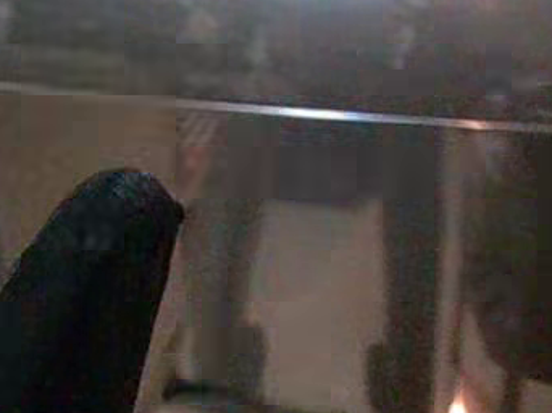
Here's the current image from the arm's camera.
- Give me the depth of pixel (113, 231). (in cm) Just the number.
= 8.2
- Is pixel (112, 207) less than 4.5 cm away from where the picture was taken?
= No
- Roughly how far is pixel (89, 187) from pixel (68, 386) in the actual scene in cm? Just the number.
= 3.0
- What's the distance to pixel (68, 386) from the camera position in cm? Just the number.
= 6.7
- Does pixel (89, 187) fall at a range of less than 5 cm from the camera?
= No
